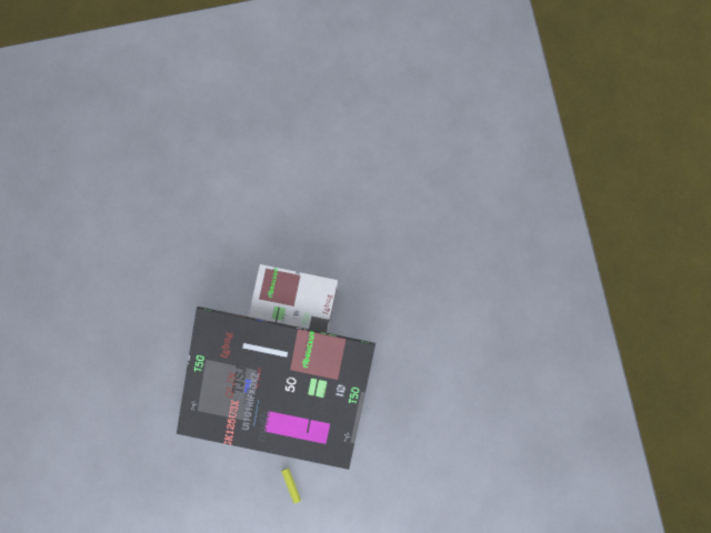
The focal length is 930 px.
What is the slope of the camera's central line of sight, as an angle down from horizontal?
81 degrees

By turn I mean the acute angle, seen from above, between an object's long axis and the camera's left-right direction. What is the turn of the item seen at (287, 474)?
68 degrees

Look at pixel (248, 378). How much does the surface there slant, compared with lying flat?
23 degrees

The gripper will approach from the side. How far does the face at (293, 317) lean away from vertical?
90 degrees

